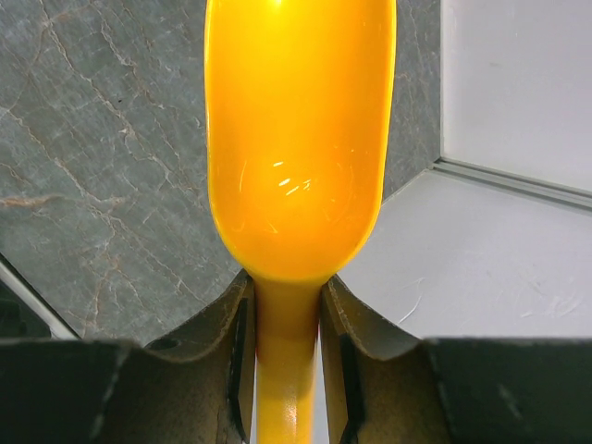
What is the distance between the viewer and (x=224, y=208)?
114 millimetres

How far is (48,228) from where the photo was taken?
34.9 centimetres

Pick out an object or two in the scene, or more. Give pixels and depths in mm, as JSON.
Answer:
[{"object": "orange scoop", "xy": [296, 138], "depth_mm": 105}]

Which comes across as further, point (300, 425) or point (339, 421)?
point (300, 425)

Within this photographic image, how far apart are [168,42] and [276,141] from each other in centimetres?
32.3

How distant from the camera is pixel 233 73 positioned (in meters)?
0.101

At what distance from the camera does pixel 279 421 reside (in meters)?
0.135

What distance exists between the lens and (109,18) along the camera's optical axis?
32.3cm

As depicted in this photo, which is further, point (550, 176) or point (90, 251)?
point (550, 176)

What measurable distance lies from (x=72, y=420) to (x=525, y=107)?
29.57 inches

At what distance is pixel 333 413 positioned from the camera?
0.318 feet

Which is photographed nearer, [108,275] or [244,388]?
[244,388]

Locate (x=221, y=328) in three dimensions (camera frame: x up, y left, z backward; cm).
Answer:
(-2.5, 1.7, -8.4)

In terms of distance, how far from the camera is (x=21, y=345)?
0.034 m

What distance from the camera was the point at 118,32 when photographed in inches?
13.02

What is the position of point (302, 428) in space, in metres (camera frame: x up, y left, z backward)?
(-0.079, -0.003, -0.138)

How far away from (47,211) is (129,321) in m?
0.165
